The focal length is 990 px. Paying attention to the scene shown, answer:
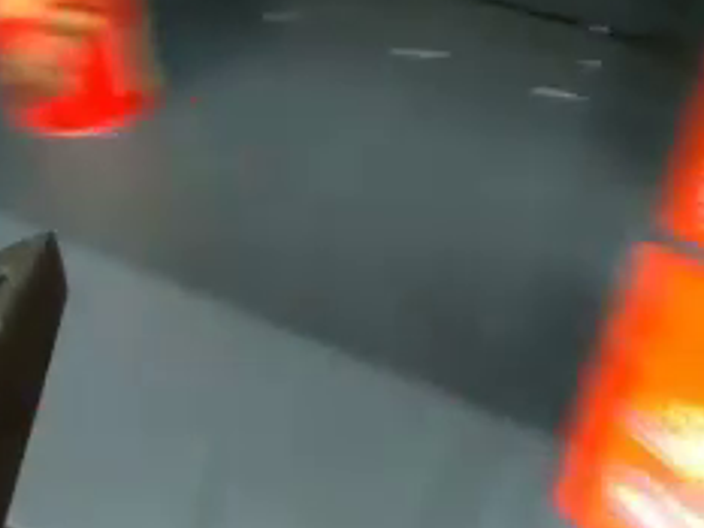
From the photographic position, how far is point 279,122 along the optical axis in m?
0.477

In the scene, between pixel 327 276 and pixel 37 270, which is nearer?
pixel 37 270

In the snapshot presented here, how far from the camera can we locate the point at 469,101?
1.591 feet

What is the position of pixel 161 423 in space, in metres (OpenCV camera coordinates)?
(-0.070, 0.060, 0.364)

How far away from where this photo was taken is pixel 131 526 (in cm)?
33.6

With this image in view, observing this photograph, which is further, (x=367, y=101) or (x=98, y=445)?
(x=367, y=101)

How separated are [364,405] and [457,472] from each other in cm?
4.4

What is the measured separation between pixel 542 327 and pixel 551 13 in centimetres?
19.5

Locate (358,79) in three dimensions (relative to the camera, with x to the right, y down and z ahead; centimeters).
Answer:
(0.4, -9.2, 49.6)

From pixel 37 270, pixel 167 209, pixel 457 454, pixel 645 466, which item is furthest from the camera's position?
pixel 167 209

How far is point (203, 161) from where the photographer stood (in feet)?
1.506

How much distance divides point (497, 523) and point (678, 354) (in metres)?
0.103

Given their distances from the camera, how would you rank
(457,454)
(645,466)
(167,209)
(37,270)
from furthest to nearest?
(167,209) > (457,454) > (645,466) > (37,270)

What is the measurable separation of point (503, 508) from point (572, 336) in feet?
0.275

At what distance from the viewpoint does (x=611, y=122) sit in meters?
0.470

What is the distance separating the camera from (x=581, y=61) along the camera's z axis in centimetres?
49.7

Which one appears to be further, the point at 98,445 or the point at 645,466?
the point at 98,445

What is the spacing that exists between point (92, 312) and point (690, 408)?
0.783 feet

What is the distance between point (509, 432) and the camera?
1.186 ft

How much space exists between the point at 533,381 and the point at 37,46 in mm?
268

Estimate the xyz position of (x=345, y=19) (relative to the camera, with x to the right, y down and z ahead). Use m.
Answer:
(-0.002, -0.130, 0.528)

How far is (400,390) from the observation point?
374 mm

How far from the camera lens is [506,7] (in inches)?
20.65
